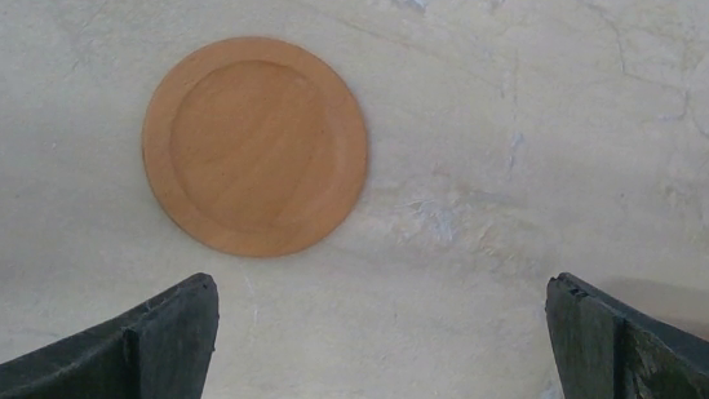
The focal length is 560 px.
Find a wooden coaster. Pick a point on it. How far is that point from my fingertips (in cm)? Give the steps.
Where the fingertips would meet: pixel (381, 284), depth ~ 15.0 cm
Wooden coaster: pixel (253, 133), depth ~ 22.7 cm
Forward = object depth - fingertip depth = 22.7 - 15.0 = 7.7 cm
Right of the fingertips ~ -5.3 cm
Down from the fingertips ~ -5.3 cm
Total distance = sqrt(forward**2 + right**2 + down**2) = sqrt(7.7**2 + (-5.3)**2 + (-5.3)**2) = 10.7 cm
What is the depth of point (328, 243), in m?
0.244
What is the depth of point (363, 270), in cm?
25.0
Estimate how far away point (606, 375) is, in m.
0.110
